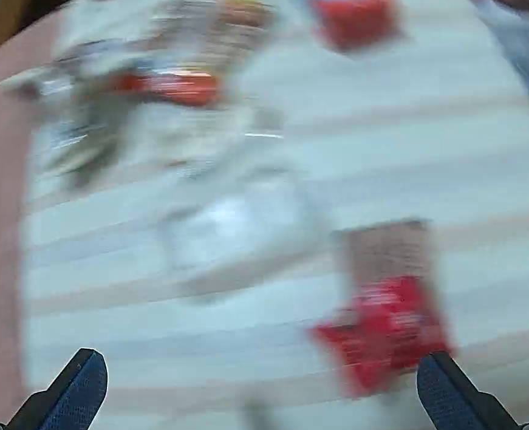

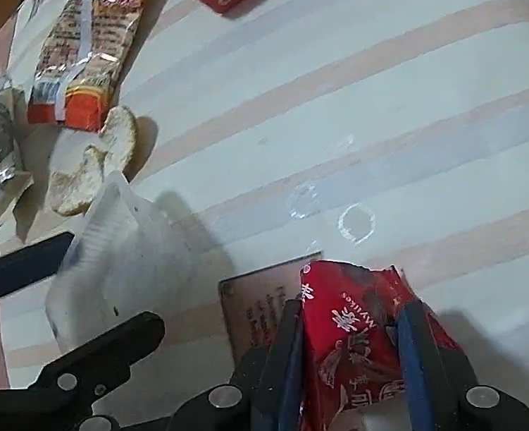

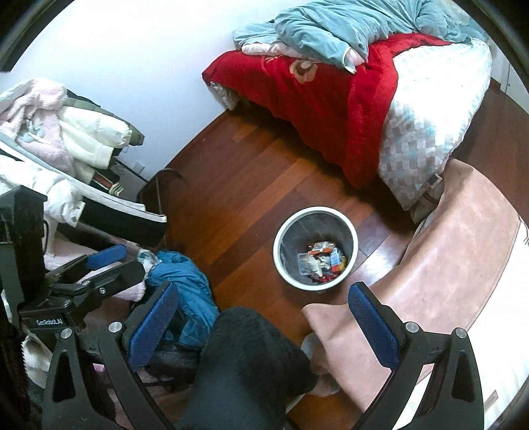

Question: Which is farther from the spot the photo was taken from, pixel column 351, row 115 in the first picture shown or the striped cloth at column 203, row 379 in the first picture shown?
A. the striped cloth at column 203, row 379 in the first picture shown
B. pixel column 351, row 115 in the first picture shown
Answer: B

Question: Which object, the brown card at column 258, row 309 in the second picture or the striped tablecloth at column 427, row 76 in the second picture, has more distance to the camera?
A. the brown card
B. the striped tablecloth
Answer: A

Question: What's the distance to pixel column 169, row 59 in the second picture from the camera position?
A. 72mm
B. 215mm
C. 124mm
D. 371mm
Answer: B

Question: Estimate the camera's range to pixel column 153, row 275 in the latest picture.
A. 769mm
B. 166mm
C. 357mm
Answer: A

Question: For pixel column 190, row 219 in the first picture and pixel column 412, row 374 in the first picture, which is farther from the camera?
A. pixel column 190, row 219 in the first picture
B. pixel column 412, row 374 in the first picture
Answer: A

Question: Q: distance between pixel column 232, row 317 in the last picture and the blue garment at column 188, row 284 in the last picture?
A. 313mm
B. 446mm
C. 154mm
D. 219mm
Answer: B

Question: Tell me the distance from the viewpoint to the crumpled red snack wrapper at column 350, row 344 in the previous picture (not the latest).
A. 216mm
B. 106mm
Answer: B

